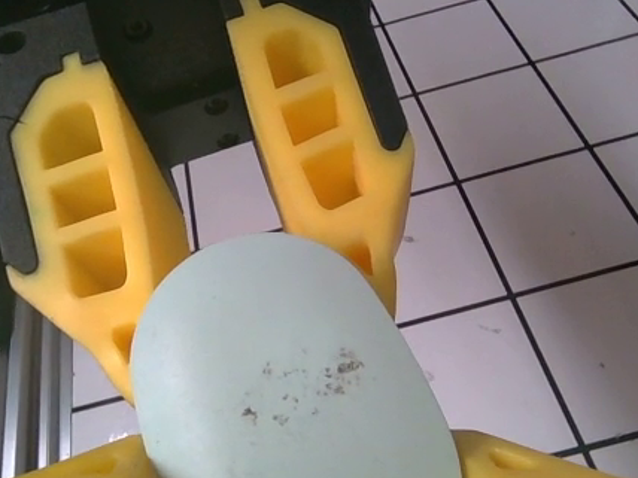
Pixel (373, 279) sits 3.9 in from the camera.
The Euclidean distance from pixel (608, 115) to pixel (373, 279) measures 16.9 in.
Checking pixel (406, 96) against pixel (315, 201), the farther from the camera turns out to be pixel (406, 96).
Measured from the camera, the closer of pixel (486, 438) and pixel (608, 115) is pixel (486, 438).
